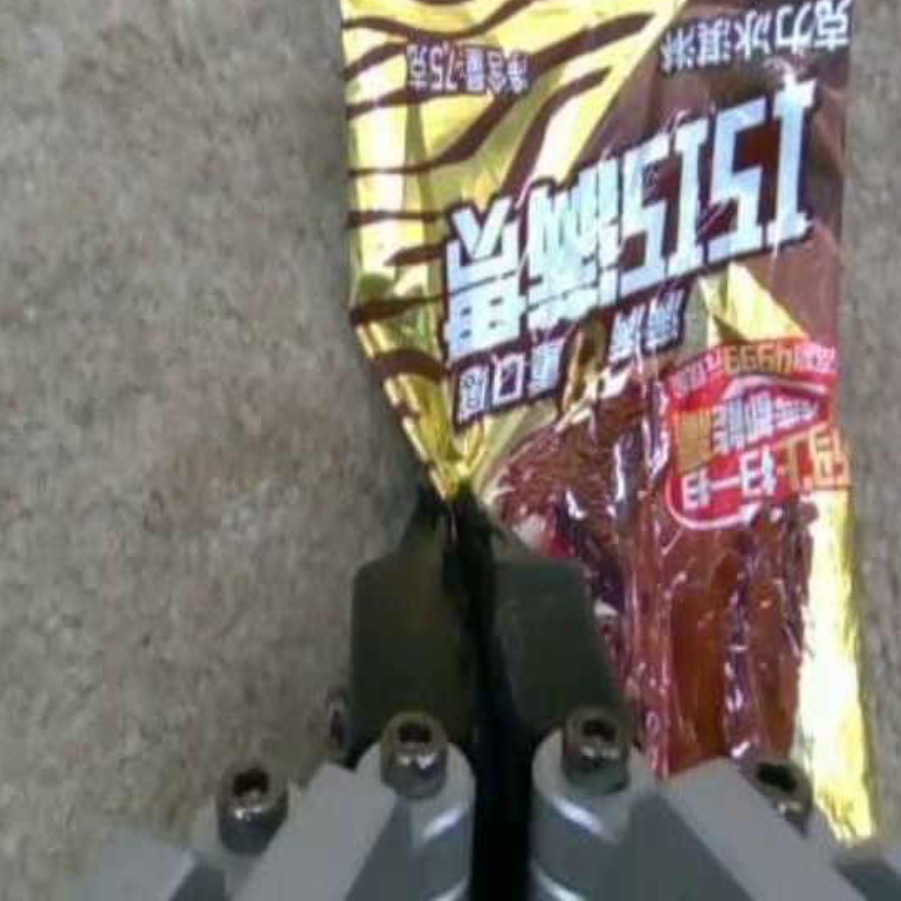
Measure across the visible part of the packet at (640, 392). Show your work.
True size ~ 7.7 cm
Edge pixels: (388, 398), (834, 388)
Apparent size = sqrt((834 - 388)**2 + (398 - 388)**2) = 446 px
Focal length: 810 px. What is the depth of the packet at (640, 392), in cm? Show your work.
Distance from the camera = focal length * true size / apparent size = 810 * 7.7 / 446 = 14.0 cm
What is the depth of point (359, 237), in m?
0.126
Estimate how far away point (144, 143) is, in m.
0.131
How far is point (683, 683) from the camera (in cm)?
13.3
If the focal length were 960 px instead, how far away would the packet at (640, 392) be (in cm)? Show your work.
Distance from the camera = focal length * true size / apparent size = 960 * 7.7 / 446 = 16.6 cm
